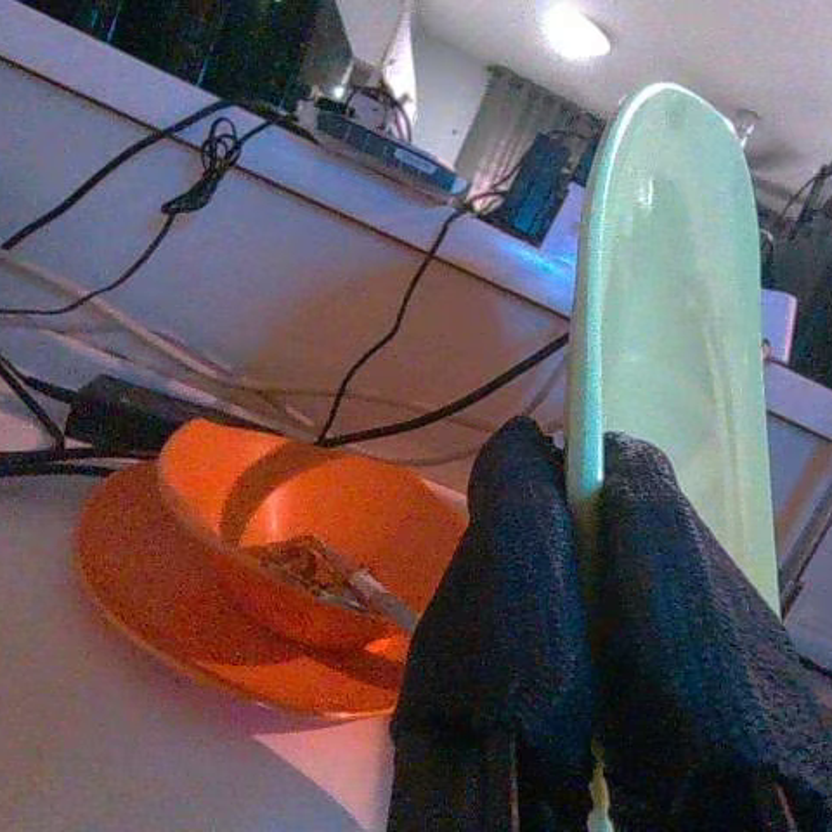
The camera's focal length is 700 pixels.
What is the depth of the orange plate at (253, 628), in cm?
33.1
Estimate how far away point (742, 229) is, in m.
0.208
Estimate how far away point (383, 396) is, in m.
0.517
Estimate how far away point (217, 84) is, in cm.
50.1
